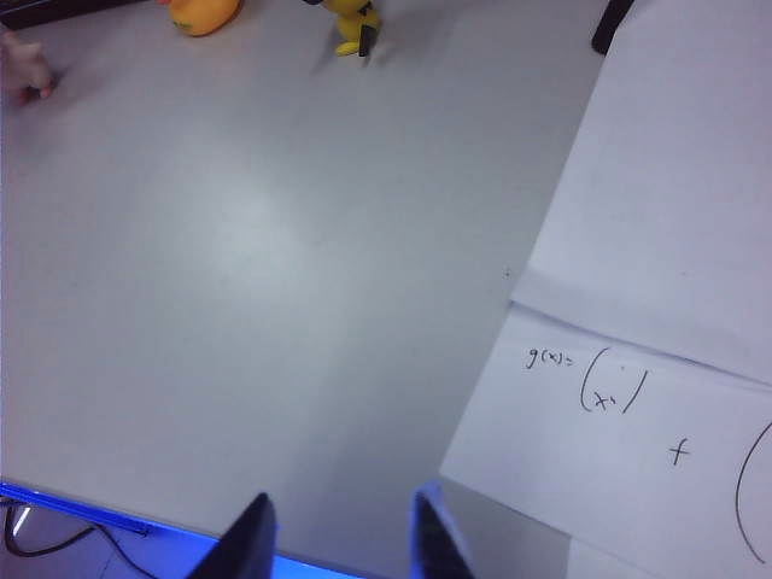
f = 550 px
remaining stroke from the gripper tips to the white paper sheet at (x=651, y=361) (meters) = 0.070
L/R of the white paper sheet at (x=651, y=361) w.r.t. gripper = right
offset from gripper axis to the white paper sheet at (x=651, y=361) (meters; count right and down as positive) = (0.086, 0.024)
